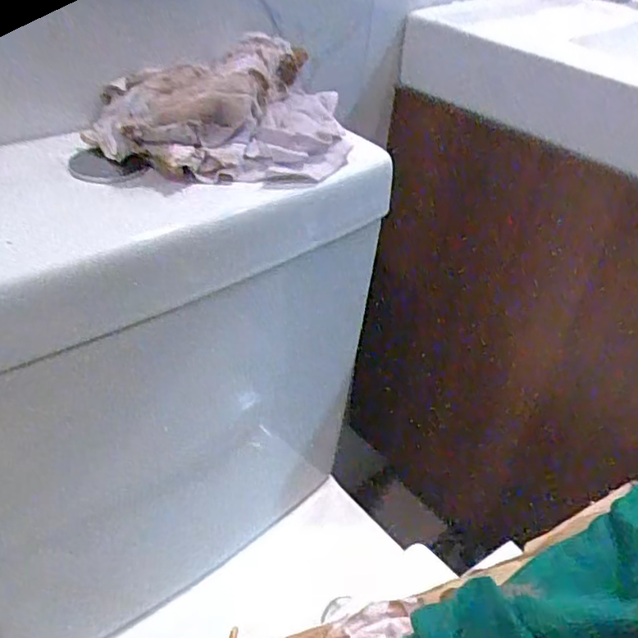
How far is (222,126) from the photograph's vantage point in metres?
0.378

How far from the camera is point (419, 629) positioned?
0.303 m

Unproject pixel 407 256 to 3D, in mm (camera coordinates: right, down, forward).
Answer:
(77, -54, 528)

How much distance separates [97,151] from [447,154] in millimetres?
274

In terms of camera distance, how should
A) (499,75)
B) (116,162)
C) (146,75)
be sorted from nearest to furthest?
1. (116,162)
2. (146,75)
3. (499,75)

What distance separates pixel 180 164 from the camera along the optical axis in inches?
14.30

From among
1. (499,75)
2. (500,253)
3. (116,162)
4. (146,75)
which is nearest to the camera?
(116,162)

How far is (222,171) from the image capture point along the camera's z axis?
0.381 m

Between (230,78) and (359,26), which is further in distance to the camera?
(359,26)

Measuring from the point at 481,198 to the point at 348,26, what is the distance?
0.689 feet

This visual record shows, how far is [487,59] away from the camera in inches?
19.97

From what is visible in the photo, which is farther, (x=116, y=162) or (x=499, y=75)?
(x=499, y=75)

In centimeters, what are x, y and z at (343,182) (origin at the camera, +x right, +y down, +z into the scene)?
(1.7, -9.5, 42.4)

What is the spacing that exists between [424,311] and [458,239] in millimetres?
79

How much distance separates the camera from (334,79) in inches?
27.02

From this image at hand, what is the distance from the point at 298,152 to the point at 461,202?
0.580ft

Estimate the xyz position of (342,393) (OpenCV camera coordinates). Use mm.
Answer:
(24, 75, 615)

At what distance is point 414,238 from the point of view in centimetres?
51.5

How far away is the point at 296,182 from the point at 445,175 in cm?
16.0

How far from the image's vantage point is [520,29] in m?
0.658

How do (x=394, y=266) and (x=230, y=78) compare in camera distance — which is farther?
(x=394, y=266)

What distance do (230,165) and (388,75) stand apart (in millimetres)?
425

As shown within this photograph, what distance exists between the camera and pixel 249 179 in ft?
1.284
